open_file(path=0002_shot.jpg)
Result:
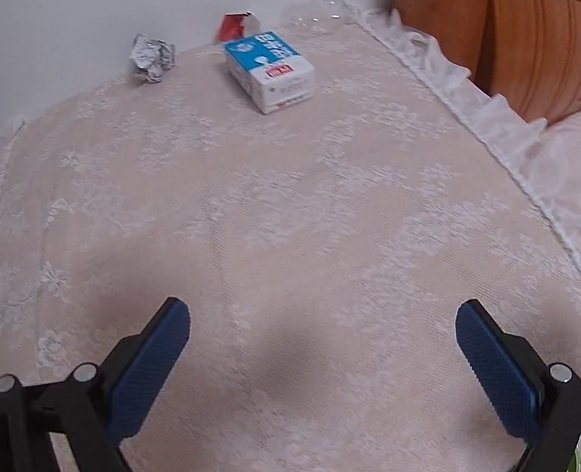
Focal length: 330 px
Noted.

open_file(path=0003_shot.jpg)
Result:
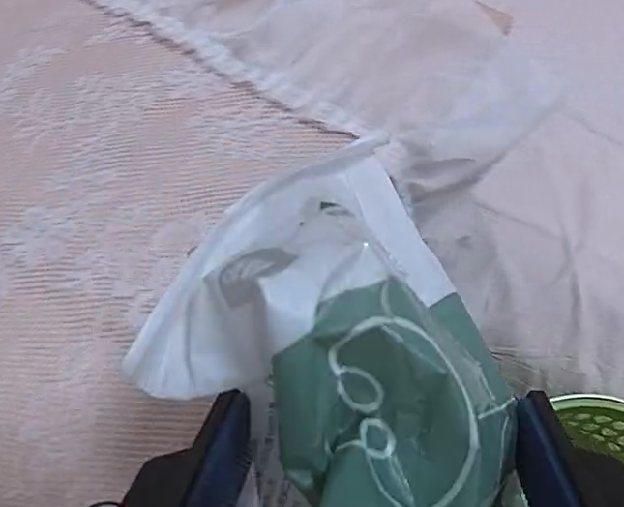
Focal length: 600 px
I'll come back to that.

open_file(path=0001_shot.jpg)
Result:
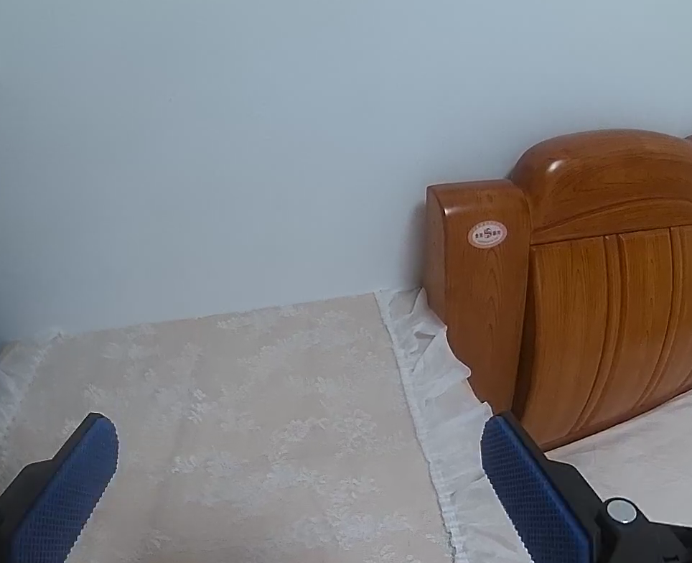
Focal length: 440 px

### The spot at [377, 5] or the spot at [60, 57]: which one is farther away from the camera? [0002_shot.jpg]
spot at [377, 5]

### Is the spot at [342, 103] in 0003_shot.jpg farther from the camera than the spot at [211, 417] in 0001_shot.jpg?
No

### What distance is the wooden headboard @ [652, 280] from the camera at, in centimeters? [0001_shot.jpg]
65.1

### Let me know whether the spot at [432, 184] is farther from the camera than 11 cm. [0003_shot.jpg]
Yes

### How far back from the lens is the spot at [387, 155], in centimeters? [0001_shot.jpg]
60.8

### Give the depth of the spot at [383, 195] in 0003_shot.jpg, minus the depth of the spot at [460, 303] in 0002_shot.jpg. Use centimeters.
-8.8

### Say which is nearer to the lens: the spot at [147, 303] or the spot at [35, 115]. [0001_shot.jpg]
spot at [35, 115]

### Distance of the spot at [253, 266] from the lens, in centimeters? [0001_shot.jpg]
66.2

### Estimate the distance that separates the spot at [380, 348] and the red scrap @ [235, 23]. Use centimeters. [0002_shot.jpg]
42.3

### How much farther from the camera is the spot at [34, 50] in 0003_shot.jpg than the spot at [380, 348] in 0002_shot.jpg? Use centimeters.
6.5

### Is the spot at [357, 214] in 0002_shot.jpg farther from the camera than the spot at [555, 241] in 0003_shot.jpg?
No

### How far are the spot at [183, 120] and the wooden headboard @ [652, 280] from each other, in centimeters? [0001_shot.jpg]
79.4

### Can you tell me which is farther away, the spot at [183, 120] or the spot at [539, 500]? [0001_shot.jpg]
spot at [183, 120]

